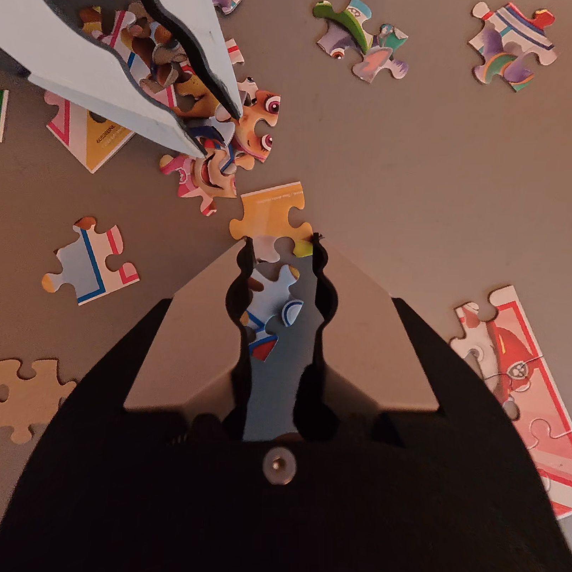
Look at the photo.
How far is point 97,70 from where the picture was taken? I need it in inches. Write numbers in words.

four inches

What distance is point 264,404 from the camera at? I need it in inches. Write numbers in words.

six inches

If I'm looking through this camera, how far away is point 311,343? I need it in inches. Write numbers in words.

six inches

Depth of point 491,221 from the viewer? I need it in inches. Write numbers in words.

six inches

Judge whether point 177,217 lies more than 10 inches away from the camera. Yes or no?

no

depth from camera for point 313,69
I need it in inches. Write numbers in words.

six inches

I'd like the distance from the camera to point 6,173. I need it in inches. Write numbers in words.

six inches

